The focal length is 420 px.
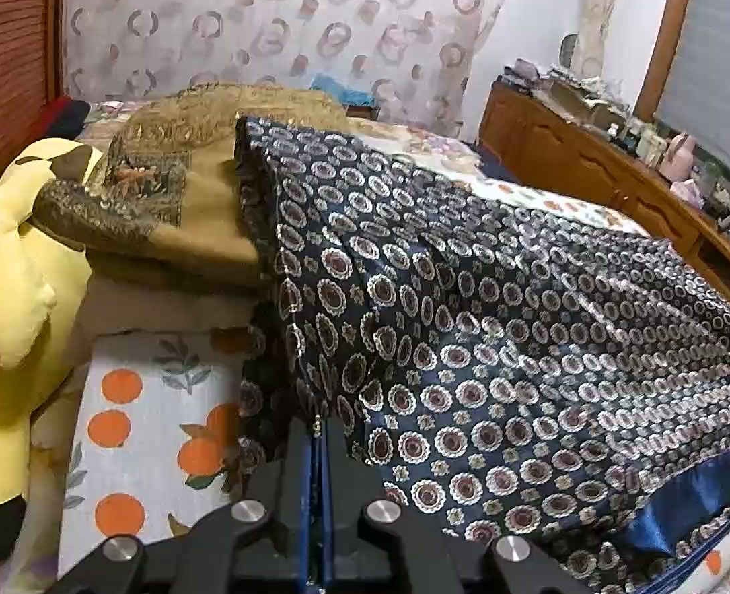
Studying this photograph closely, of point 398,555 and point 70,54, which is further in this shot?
point 70,54

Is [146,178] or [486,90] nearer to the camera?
[146,178]

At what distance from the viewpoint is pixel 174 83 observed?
1716 millimetres

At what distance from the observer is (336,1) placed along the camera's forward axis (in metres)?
1.679

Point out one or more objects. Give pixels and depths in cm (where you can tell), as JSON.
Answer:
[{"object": "plain blue satin band", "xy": [692, 502]}, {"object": "brown patterned pillow", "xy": [188, 192], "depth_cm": 23.8}, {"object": "orange-print sheet", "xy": [147, 414], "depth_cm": 16.4}]

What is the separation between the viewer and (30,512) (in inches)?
10.56

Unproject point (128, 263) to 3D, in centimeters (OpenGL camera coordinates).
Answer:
(-12.0, 1.9, -18.7)

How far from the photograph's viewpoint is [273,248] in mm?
180

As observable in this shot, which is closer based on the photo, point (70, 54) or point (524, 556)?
point (524, 556)

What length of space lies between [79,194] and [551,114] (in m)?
2.136

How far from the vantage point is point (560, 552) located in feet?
0.484

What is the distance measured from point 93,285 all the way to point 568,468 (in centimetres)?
26.7

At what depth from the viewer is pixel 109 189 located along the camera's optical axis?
0.801 feet

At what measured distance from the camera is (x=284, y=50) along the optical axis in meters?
1.786

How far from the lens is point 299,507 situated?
0.251 ft

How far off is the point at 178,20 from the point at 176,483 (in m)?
2.120

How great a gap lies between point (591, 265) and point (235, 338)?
295 mm

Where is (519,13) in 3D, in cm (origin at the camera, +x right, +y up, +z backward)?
(95.3, 165.9, -187.8)
